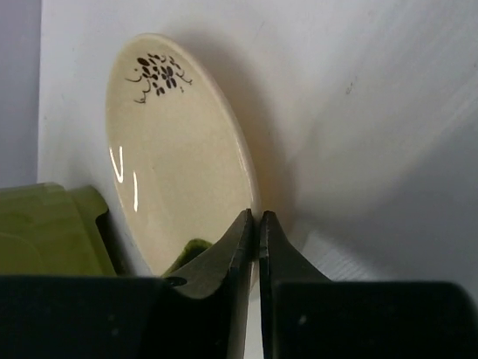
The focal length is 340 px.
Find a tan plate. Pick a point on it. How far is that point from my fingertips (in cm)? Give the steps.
Where the fingertips would meet: pixel (258, 220), depth ≈ 14.9 cm
Tan plate: pixel (184, 181), depth ≈ 20.5 cm
Forward = object depth - fingertip depth = 20.5 - 14.9 = 5.6 cm
Right of the fingertips ≈ -4.7 cm
Down from the fingertips ≈ -1.7 cm
Straight-line distance = √(forward² + right² + down²) = √(5.6² + (-4.7)² + (-1.7)²) = 7.5 cm
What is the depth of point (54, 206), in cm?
27.4
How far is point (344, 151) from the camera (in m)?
0.13
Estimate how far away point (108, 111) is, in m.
0.22
